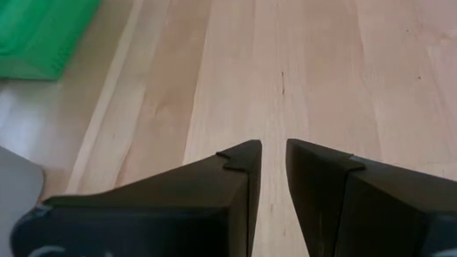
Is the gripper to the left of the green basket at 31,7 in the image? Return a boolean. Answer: False
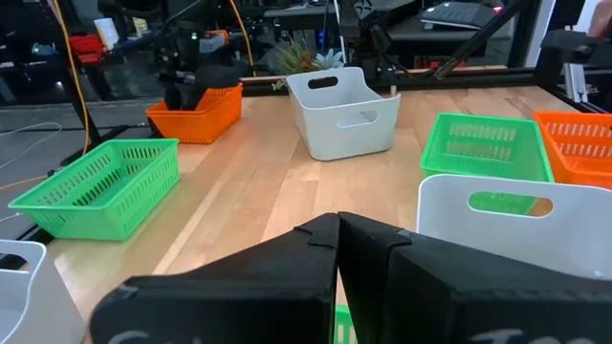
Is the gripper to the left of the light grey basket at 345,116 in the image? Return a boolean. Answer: True
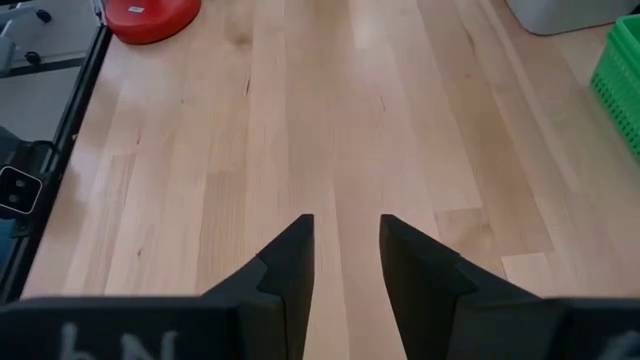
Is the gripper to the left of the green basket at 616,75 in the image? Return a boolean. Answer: True
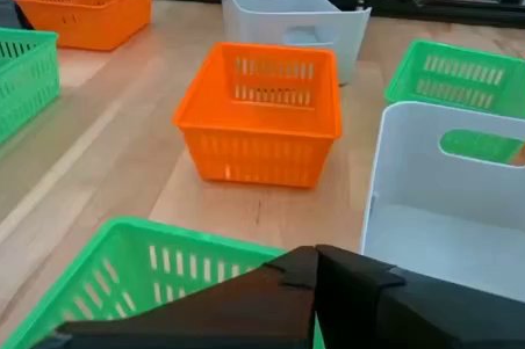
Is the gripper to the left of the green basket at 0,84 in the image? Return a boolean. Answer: False
